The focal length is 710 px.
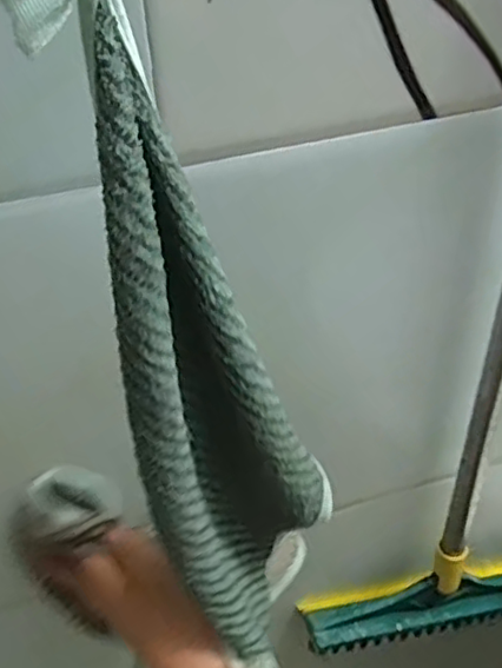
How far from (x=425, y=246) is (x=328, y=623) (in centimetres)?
32.9

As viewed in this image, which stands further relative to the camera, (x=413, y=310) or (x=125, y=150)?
(x=413, y=310)

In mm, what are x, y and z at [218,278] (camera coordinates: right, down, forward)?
(-12, -21, 269)

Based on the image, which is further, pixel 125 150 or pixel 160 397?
pixel 160 397

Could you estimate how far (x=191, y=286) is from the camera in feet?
0.880

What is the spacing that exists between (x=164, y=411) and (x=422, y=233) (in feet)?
0.663

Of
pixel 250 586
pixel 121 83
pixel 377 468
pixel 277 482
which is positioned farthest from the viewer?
pixel 377 468

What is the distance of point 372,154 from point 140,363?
0.189m

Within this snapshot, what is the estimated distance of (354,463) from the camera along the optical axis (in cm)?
50.1

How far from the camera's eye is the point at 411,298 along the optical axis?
1.439ft

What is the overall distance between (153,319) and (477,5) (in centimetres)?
19.1

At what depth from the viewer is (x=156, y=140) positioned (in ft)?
0.758

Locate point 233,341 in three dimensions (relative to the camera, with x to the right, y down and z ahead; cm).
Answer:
(-0.7, 0.3, 28.7)

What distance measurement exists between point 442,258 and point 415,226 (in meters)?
0.026

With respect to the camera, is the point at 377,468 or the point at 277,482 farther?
the point at 377,468

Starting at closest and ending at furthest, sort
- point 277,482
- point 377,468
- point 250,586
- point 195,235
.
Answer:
point 195,235
point 277,482
point 250,586
point 377,468

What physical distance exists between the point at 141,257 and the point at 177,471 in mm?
100

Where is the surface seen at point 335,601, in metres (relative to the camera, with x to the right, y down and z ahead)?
(0.070, 0.222, 0.601)

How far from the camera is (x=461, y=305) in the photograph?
0.429 metres

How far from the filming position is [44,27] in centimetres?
19.4

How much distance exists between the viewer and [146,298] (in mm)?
252

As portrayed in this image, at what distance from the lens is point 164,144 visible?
0.767ft

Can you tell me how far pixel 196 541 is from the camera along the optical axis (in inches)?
12.55
